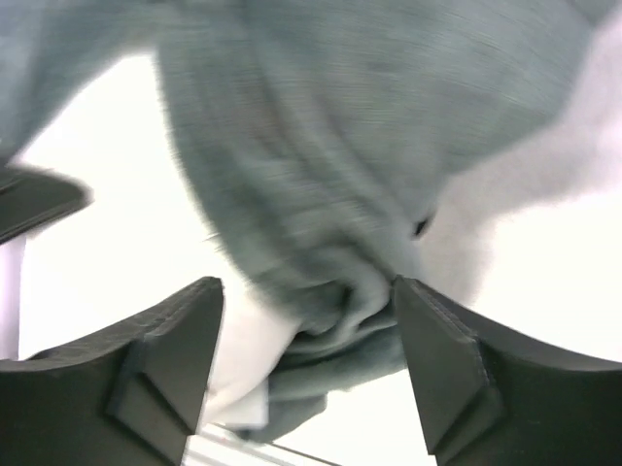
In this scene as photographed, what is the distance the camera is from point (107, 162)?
0.209 meters

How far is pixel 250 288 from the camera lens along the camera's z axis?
0.678 feet

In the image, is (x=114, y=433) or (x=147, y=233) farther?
(x=147, y=233)

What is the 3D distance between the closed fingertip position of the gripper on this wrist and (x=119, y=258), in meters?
0.128

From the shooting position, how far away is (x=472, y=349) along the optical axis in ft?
0.254

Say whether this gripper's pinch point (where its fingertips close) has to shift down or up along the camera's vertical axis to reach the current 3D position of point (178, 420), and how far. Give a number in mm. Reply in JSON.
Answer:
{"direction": "down", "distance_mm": 30}

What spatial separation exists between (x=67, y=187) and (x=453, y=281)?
0.288 metres

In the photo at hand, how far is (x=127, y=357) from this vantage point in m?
0.074

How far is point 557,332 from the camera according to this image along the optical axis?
0.936ft

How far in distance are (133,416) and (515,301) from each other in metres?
0.301

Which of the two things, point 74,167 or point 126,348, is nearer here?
point 126,348

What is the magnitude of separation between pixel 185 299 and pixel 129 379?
0.134 ft

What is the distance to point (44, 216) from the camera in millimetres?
204

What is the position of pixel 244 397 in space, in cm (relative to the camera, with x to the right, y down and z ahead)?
(-3.8, 9.8, 22.5)

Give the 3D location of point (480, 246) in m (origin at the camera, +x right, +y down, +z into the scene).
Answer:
(0.142, 0.012, 0.316)

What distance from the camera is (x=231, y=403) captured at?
22.2cm

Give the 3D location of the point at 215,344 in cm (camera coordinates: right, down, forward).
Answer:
(-3.3, 4.0, 13.4)

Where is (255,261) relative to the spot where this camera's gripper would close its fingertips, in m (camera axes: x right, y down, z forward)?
(-0.026, -0.003, 0.055)

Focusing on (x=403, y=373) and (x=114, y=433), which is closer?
(x=114, y=433)

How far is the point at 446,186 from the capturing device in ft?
1.080

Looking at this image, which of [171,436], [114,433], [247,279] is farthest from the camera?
[247,279]

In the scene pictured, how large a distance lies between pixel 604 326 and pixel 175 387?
0.996 feet

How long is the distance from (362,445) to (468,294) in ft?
0.572

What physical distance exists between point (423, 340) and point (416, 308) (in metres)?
0.010

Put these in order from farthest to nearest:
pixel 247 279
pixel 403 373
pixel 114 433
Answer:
1. pixel 403 373
2. pixel 247 279
3. pixel 114 433

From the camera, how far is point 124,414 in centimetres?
7.0

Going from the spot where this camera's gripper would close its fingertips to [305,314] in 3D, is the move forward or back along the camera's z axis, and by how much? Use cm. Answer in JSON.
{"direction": "forward", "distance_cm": 6.6}
